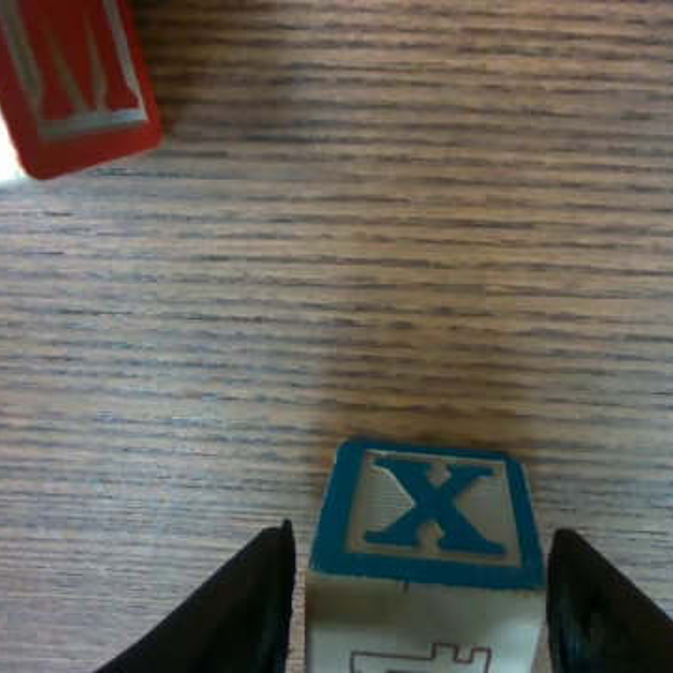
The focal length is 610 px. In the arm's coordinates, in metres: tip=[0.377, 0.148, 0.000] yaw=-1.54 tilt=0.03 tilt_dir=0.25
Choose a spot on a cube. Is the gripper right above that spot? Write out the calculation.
Cube: at (423, 582)
Where the gripper would land: (419, 557)
Error right in the picture ≈ 0.000 m
Error up in the picture ≈ 0.012 m (as if seen from straight overhead; perspective puts the point's pixel below the landing spot)
Picture right, in the arm's axes = (cos(yaw), sin(yaw)) = (cos(-1.54), sin(-1.54)) = (0.031, -1.000)
Picture up, in the arm's axes = (-sin(yaw), cos(yaw)) = (1.000, 0.031)
Move = error right × picture right + error up × picture up = 0.000 × (0.031, -1.000) + 0.012 × (1.000, 0.031) = (0.012, 0.000) m
Goal = tip + move = (0.377, 0.148) + (0.012, 0.000) = (0.389, 0.148) m
Length of the move = √(0.012² + 0.000²) = 0.012 m
Lined up (within 0.02 m)? 0.012 < 0.02, so yes
